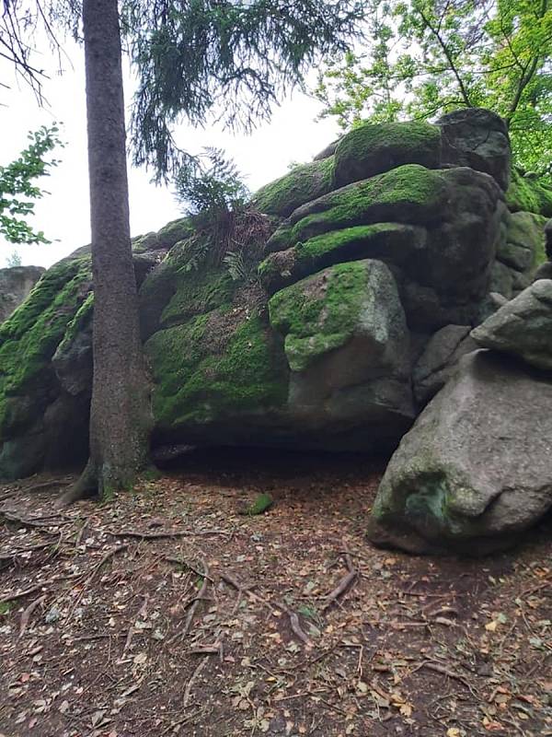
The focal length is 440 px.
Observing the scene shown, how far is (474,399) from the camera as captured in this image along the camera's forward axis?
4.32 m

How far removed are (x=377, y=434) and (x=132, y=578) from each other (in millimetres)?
3317

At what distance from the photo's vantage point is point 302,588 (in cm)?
391

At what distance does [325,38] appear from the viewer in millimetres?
7371

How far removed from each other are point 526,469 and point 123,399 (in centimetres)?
492

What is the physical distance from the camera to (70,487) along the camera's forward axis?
6410mm

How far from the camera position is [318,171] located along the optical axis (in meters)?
7.05

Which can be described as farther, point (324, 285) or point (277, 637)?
point (324, 285)

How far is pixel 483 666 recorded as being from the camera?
2.95 m

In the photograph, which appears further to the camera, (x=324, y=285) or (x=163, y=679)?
(x=324, y=285)

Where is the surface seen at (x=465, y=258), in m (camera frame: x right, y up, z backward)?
(2.44, 1.41, -5.71)

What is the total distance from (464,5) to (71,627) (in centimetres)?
1625

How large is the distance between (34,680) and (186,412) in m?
3.46

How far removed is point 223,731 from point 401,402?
369 centimetres

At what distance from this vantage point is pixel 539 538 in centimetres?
372

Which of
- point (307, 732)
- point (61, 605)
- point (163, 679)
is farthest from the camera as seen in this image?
point (61, 605)

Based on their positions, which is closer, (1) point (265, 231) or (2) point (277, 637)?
(2) point (277, 637)

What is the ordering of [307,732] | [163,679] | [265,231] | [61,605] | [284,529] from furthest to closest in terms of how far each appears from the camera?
[265,231], [284,529], [61,605], [163,679], [307,732]

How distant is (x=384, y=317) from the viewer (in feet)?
16.6

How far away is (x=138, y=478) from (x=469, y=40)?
1475 cm

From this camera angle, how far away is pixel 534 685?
9.02ft

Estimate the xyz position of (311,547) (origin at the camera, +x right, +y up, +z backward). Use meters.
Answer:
(0.36, -1.81, -4.50)

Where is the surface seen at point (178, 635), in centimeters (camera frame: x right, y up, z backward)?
(-78, -214, -356)
